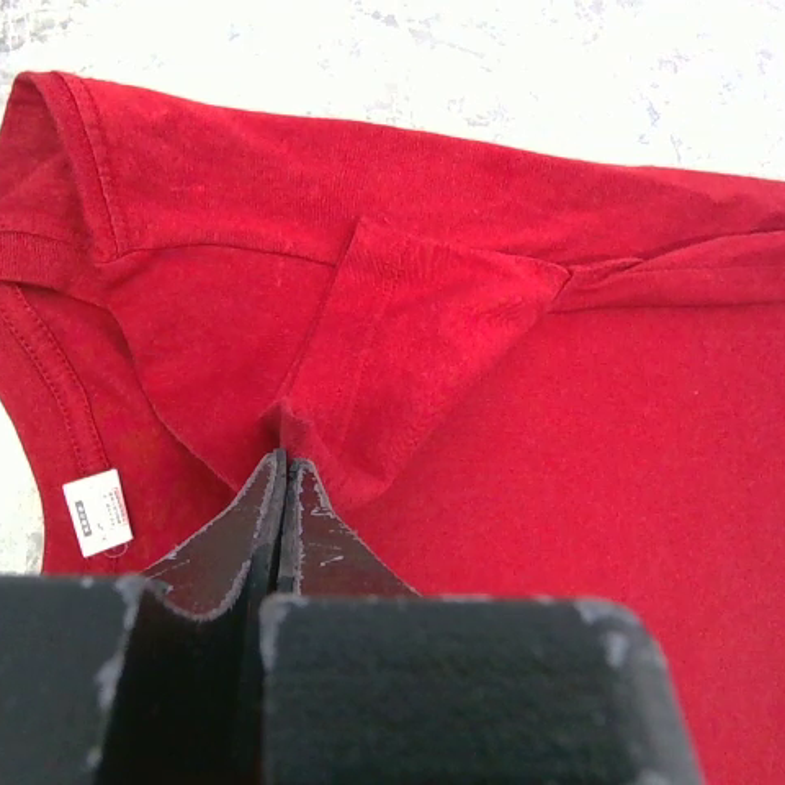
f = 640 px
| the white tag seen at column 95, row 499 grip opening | 2 cm. |
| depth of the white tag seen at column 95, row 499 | 22 cm. |
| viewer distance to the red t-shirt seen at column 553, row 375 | 31 cm. |
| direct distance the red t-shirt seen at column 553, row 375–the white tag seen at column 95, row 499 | 22 cm. |
